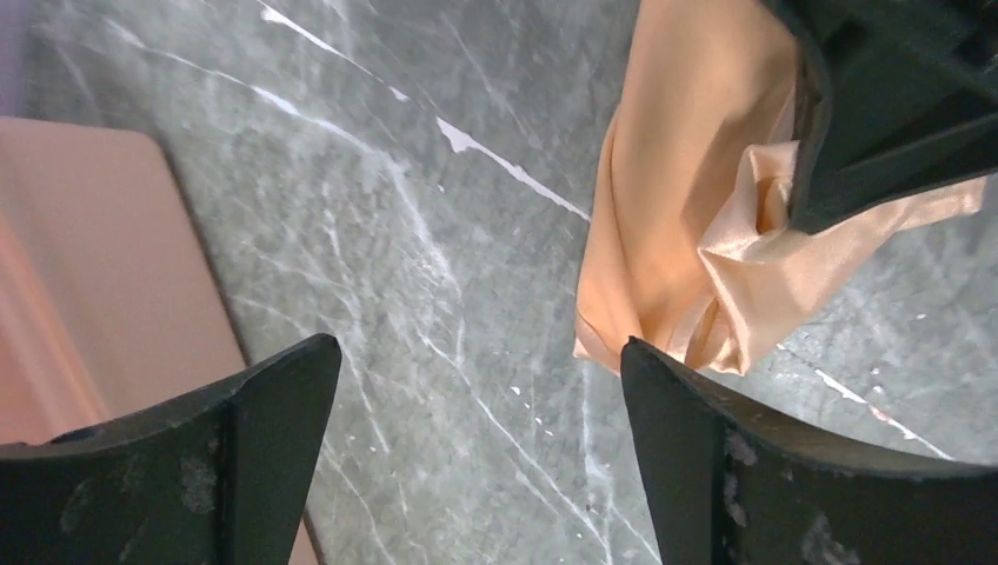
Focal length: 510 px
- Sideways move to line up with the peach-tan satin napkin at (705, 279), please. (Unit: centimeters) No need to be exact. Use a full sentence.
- Laterally, the peach-tan satin napkin at (705, 279) lies away from the gripper tips by 10 centimeters to the right.
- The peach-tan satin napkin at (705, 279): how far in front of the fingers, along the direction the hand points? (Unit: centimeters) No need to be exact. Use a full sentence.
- Along the gripper's pointing direction, the peach-tan satin napkin at (705, 279) lies ahead of the fingertips by 6 centimeters.
